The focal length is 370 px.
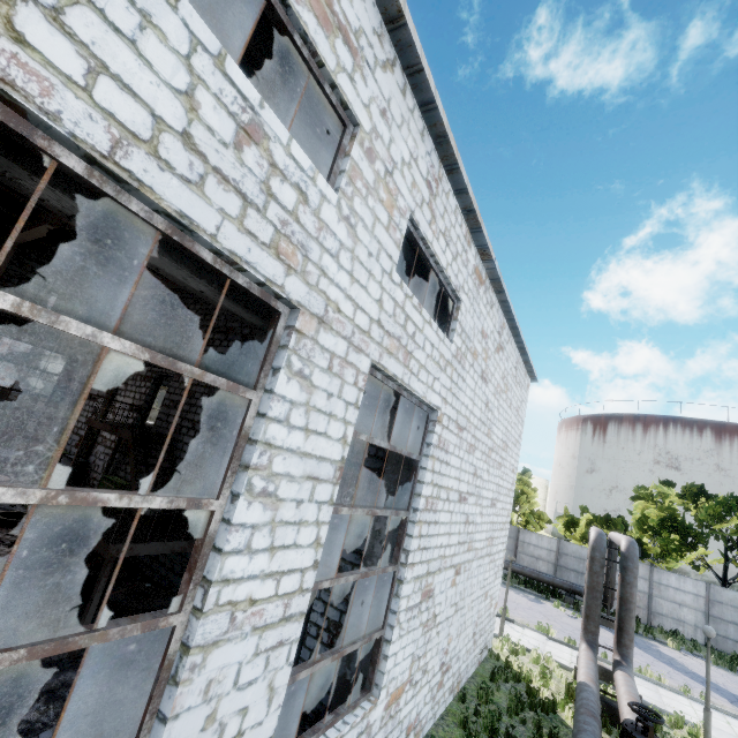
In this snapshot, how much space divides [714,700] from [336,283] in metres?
23.0

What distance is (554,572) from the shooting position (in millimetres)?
28156

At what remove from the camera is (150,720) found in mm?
3070

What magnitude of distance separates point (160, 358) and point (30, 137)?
1508 millimetres

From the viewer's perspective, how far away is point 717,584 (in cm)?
6594

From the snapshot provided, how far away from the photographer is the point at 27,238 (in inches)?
563

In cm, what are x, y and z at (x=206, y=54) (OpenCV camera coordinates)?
(-126, -244, 287)

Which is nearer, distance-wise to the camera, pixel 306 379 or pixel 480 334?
pixel 306 379

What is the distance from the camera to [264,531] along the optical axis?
12.4 ft

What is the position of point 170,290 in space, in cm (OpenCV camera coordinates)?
(-862, -342, 1599)

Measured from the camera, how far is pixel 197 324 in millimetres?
14539

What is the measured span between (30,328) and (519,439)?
2102 cm

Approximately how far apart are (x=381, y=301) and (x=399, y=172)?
197cm

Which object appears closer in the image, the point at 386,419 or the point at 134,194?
the point at 134,194

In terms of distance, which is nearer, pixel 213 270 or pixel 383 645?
pixel 213 270

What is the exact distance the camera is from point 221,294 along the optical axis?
13.4 feet

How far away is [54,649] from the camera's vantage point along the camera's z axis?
2467mm

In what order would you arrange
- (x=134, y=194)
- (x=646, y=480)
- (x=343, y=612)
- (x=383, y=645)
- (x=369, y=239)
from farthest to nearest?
(x=646, y=480)
(x=343, y=612)
(x=383, y=645)
(x=369, y=239)
(x=134, y=194)

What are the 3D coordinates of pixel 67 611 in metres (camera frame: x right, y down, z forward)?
(-7.28, 5.86, 8.91)

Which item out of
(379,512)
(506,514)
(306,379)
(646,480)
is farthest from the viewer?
(646,480)

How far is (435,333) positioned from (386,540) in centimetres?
434

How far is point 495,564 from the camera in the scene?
13.6m

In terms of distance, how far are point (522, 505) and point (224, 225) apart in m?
36.0
